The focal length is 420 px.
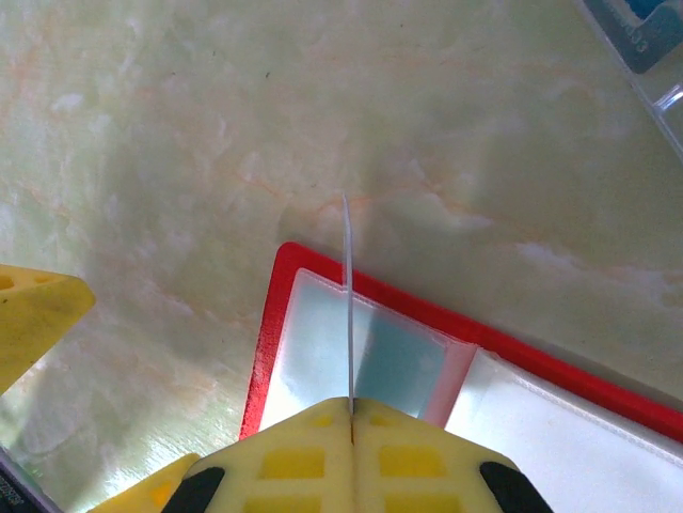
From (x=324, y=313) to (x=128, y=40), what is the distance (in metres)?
0.150

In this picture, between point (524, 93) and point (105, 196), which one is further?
point (105, 196)

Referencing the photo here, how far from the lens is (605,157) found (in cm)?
10.1

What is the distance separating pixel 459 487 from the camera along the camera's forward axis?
59mm

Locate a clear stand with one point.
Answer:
[640,44]

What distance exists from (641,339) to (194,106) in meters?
0.171

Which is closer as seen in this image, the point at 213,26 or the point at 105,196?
the point at 213,26

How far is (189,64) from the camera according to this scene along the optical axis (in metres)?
0.166

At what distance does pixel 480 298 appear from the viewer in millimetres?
122

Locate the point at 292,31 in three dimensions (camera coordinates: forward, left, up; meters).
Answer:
(0.140, 0.017, 0.076)

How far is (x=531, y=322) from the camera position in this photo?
0.379 ft

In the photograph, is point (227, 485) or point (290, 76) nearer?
point (227, 485)

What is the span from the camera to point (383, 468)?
0.231ft

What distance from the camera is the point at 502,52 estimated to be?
110mm

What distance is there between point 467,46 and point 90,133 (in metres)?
0.186

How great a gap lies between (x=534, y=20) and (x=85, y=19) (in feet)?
0.657

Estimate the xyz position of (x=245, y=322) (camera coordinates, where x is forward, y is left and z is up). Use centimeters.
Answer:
(17.0, 4.0, -2.7)

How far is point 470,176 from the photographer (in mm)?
118
